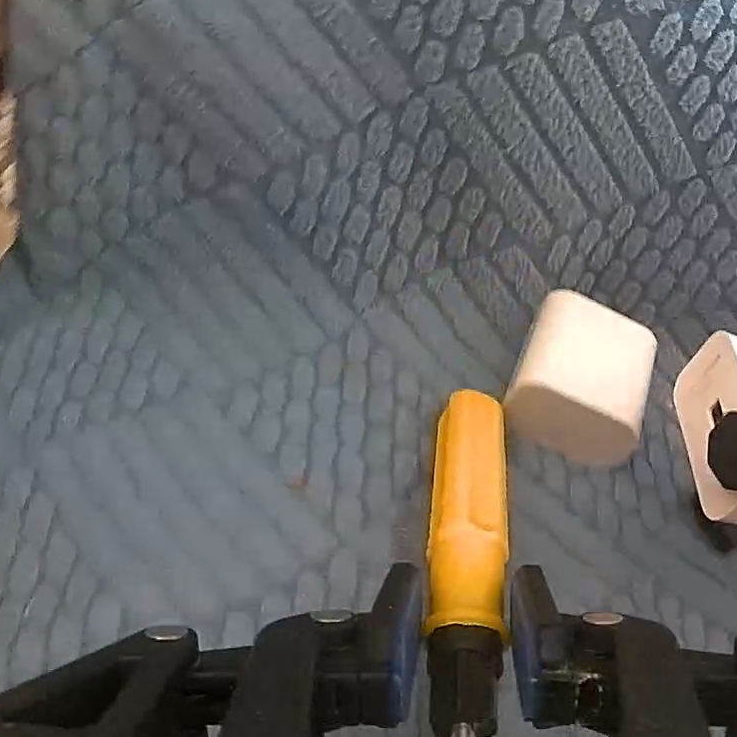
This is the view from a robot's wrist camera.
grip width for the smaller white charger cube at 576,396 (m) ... 0.04
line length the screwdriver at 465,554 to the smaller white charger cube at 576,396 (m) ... 0.08
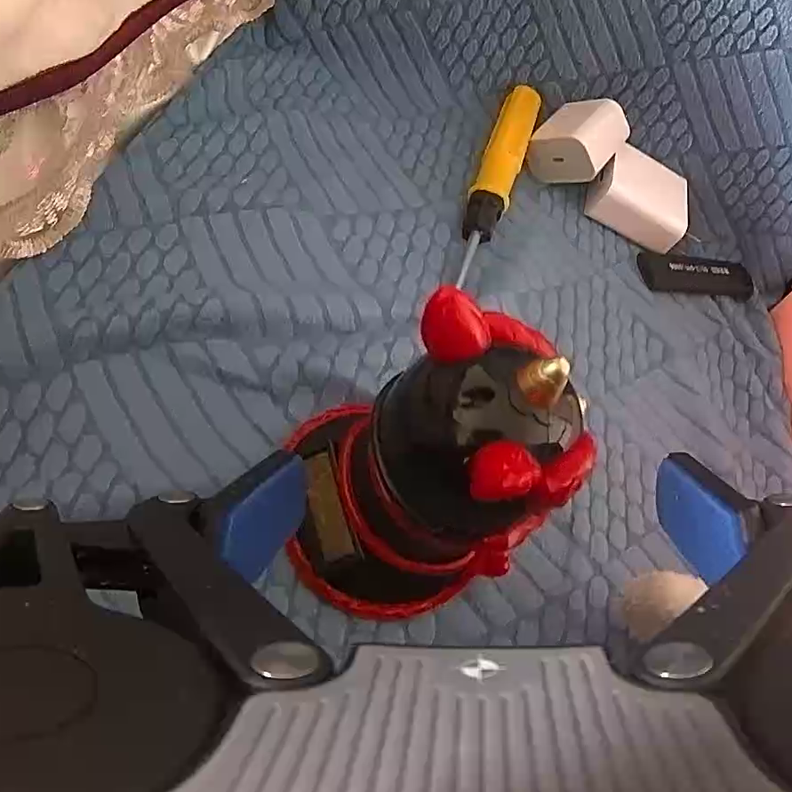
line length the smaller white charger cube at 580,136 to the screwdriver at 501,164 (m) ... 0.05
